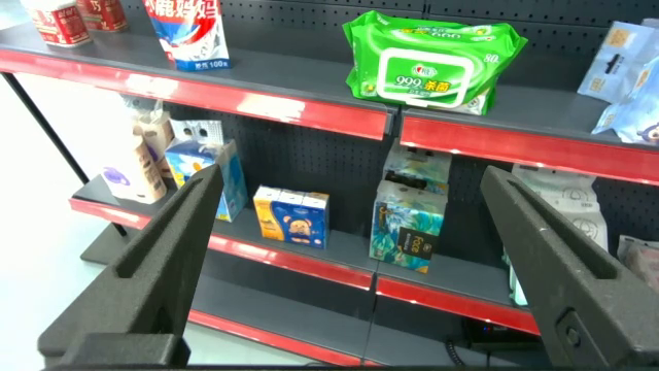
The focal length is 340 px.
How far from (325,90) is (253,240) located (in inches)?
16.35

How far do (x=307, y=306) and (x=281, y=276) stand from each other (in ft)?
0.437

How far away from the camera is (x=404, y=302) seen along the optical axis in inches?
40.88

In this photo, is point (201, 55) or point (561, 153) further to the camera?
point (201, 55)

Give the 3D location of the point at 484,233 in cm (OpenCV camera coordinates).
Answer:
(36.8, 10.1, 81.1)

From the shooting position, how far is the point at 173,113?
88.2cm

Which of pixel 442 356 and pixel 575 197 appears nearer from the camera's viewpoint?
pixel 575 197

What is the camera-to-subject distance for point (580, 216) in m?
0.703

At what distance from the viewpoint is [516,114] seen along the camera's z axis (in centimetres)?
46.7

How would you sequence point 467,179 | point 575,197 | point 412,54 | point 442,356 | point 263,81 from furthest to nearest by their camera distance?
1. point 442,356
2. point 467,179
3. point 575,197
4. point 263,81
5. point 412,54

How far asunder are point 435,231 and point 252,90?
409 millimetres

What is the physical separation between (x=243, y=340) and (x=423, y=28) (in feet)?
3.217

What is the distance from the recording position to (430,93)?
1.476 feet

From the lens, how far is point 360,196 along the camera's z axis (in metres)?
0.883

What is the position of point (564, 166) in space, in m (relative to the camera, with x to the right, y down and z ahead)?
(0.305, -0.032, 0.440)

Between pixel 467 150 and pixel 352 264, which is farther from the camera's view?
pixel 352 264

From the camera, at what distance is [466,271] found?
0.741 m

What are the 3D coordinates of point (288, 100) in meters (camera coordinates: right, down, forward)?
(-0.063, -0.135, 0.503)

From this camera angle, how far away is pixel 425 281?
0.717m

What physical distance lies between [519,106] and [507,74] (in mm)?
115

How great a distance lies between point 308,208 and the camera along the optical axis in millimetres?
690

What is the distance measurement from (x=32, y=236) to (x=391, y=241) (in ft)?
4.819

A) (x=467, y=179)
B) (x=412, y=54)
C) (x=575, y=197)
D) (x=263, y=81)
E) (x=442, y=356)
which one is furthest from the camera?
(x=442, y=356)
